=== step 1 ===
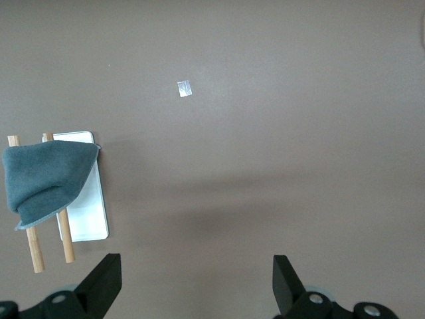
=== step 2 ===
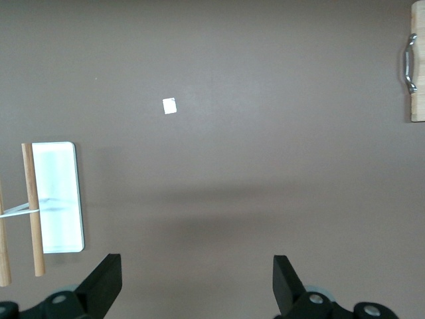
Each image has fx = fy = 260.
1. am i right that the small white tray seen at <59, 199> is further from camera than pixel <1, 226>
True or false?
True.
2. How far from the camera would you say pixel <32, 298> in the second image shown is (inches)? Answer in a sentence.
The distance from the camera to pixel <32, 298> in the second image shown is 22.9 in.
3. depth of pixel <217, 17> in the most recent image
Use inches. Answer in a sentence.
From where the picture was taken, pixel <217, 17> in the most recent image is about 20.6 in away.
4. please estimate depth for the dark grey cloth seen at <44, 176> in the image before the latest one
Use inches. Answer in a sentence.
The range from the camera to the dark grey cloth seen at <44, 176> in the image before the latest one is 16.8 in.
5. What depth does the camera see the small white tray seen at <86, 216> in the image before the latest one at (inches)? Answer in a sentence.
The camera sees the small white tray seen at <86, 216> in the image before the latest one at a depth of 22.5 in.
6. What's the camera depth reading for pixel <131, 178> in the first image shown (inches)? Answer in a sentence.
Relative to the camera, pixel <131, 178> in the first image shown sits at a depth of 22.1 in.
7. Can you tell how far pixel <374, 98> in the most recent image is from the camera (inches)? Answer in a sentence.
Relative to the camera, pixel <374, 98> in the most recent image sits at a depth of 21.3 in.
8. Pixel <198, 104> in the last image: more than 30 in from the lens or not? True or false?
False.
